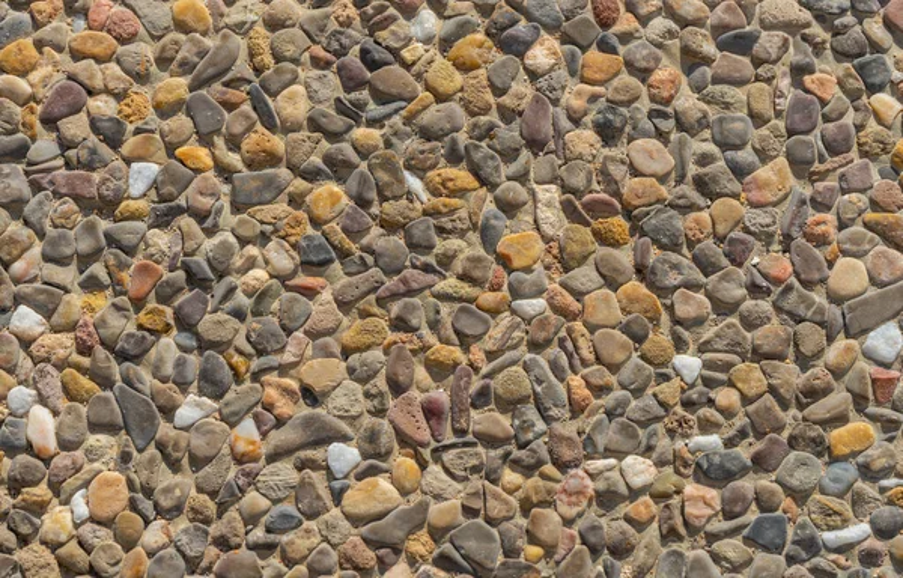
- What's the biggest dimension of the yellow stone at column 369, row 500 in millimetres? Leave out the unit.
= 25
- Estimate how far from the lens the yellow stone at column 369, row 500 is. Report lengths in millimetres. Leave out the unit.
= 706
